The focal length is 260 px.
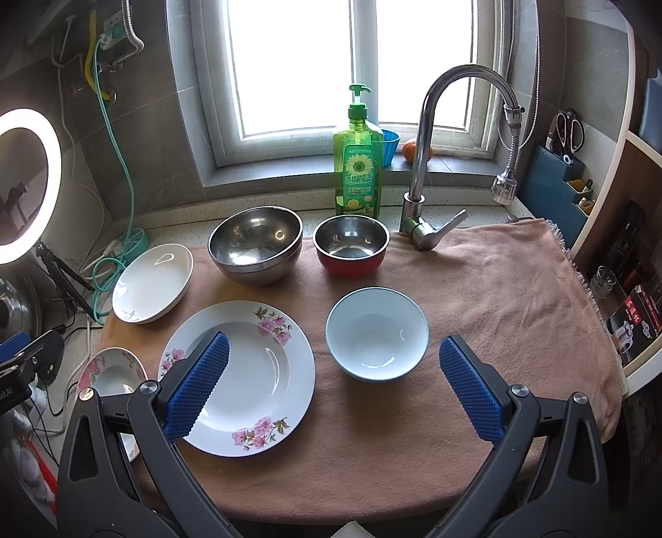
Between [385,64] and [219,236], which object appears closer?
[219,236]

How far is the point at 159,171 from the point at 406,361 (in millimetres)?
598

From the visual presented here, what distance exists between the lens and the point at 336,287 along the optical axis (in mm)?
347

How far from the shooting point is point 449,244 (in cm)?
40.0

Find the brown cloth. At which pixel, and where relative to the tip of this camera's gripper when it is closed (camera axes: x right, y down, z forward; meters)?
(475, 289), offset (0.208, 0.001, 0.204)

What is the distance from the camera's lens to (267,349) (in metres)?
0.285

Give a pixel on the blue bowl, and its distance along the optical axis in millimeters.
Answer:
(376, 331), 282 millimeters

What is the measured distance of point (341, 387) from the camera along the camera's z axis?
0.845 feet

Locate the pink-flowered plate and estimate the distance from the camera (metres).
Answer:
(244, 372), 0.268 metres

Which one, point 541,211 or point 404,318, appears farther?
point 541,211

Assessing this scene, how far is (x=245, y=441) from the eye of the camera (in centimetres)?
20.2

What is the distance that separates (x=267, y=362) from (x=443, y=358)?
0.222 m

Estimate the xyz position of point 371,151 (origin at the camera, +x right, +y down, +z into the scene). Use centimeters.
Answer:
(6.3, -18.5, 38.8)

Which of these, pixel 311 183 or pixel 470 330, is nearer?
pixel 470 330

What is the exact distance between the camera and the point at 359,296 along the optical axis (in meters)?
0.279

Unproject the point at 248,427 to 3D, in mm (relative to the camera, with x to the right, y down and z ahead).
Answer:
(-89, 170, 217)

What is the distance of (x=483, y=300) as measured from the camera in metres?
0.318

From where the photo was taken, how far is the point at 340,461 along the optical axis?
0.662 ft

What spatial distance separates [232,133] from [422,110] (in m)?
0.441

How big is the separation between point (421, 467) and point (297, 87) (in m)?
0.706
